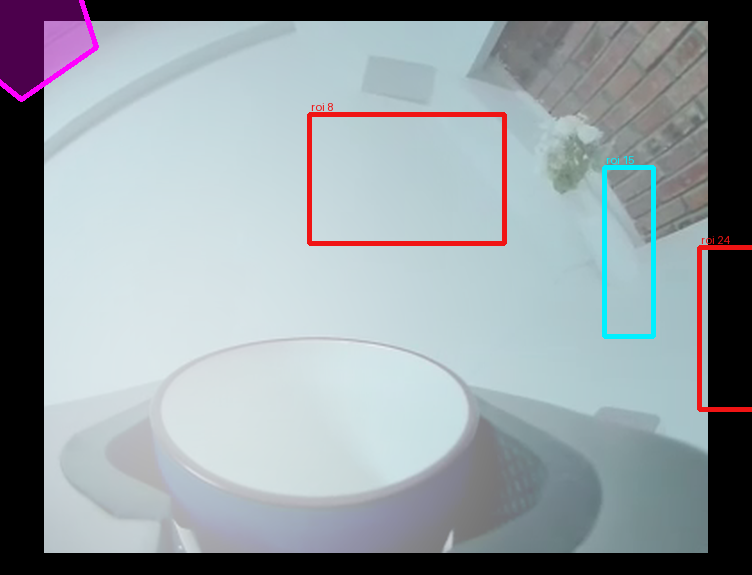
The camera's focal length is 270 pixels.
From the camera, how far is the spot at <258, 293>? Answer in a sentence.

It's about 560 mm away.

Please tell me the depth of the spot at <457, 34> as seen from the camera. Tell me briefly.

542 mm.

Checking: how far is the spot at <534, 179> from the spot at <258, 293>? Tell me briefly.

Approximately 736 mm.

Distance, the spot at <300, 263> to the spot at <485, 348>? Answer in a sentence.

My estimate is 482 mm.

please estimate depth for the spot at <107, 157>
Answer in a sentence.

I'd estimate 498 mm.

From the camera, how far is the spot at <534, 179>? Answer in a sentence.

Its depth is about 645 mm.

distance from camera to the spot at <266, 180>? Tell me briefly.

601 mm or so.

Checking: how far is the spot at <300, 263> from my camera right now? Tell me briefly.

590 mm, roughly.

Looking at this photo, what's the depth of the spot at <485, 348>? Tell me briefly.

Close to 654 mm.

